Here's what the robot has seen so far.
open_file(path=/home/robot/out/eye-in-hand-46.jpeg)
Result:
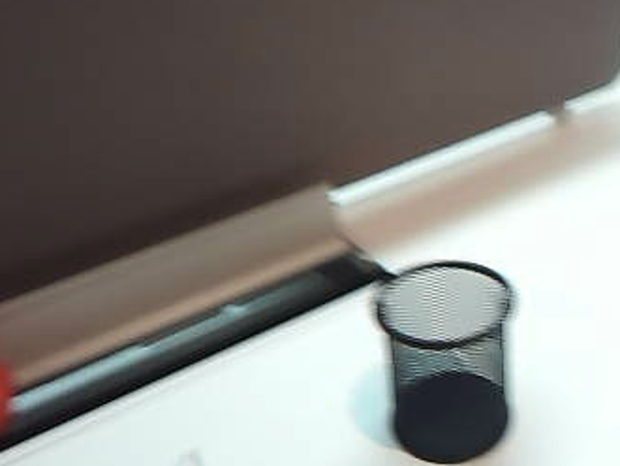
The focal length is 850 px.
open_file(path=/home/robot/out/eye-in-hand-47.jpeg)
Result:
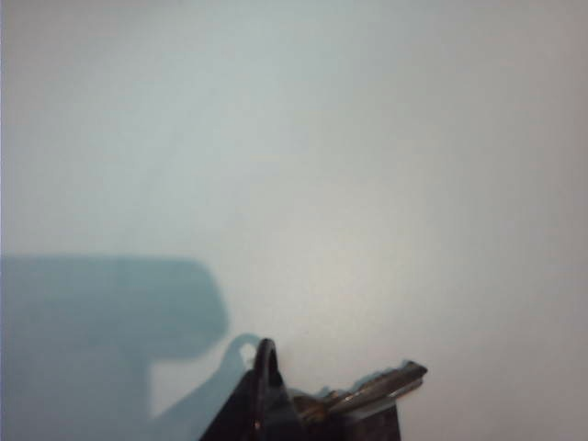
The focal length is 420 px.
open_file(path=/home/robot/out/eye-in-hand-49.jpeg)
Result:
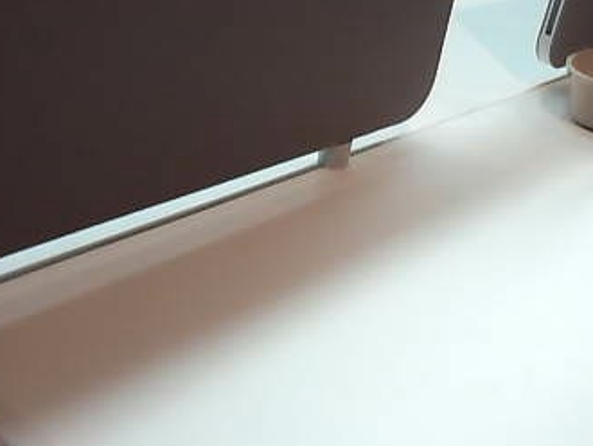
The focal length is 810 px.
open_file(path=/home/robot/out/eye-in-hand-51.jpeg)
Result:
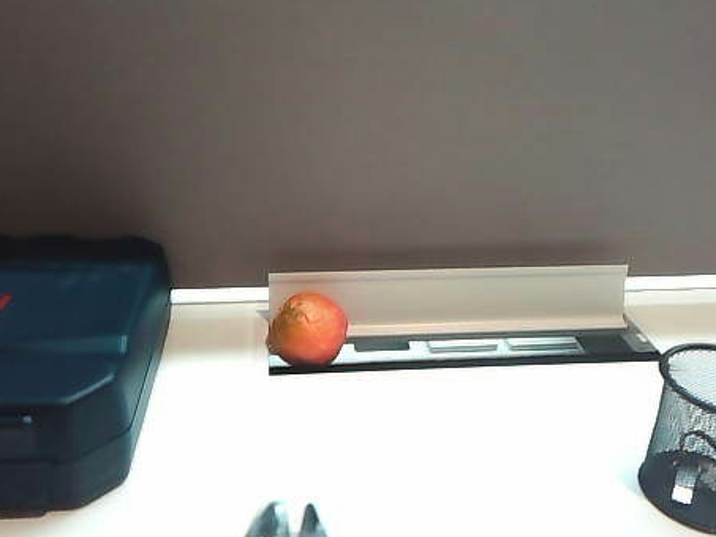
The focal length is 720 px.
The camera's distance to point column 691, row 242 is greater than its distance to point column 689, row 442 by twenty-nine centimetres.
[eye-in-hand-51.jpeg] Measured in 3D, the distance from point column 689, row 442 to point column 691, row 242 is thirty-five centimetres.
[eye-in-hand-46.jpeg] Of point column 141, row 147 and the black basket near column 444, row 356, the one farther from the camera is point column 141, row 147.
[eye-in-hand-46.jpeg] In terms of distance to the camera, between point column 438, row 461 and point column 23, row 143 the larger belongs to point column 23, row 143.
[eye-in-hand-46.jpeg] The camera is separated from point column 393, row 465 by fifty-six centimetres.
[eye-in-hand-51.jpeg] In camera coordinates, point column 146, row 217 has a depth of sixty-nine centimetres.
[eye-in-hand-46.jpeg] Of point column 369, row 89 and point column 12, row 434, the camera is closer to point column 12, row 434.
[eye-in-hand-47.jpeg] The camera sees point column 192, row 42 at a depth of thirteen centimetres.
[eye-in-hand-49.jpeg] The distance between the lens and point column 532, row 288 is fifty-one centimetres.
